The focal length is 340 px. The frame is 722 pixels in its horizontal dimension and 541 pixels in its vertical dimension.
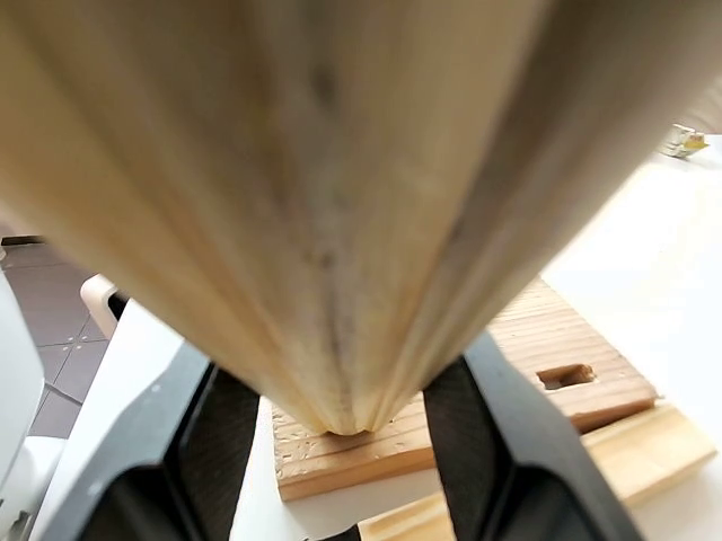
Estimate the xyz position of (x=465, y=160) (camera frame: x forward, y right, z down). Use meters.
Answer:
(0.039, 0.012, -0.015)

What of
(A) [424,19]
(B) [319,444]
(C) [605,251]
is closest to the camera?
(A) [424,19]

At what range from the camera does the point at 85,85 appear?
33 mm

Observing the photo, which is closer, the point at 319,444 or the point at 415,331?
the point at 415,331

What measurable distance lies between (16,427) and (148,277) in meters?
0.193

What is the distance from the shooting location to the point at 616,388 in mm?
203

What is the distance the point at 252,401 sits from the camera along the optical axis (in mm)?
85

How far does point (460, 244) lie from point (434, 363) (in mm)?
32

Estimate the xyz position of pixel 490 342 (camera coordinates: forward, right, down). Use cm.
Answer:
(7.3, 2.9, 1.1)

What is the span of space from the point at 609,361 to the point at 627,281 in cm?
15.2

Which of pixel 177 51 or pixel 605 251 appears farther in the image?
pixel 605 251

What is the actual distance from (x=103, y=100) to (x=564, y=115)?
0.048 metres

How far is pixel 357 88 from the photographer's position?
0.034 meters

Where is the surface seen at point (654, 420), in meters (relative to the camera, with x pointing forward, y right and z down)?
(0.193, 0.169, 0.074)

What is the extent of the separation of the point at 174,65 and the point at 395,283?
36 mm

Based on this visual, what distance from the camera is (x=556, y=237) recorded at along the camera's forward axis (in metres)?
0.049

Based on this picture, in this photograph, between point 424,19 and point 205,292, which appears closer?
point 424,19

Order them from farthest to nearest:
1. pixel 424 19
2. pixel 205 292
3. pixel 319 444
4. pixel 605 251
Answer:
pixel 605 251 > pixel 319 444 > pixel 205 292 > pixel 424 19

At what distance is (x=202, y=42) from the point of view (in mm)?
32

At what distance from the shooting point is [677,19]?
33mm

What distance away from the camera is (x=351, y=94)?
0.034m

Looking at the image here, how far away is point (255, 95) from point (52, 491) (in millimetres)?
259

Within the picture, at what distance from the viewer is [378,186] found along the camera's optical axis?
1.57 inches
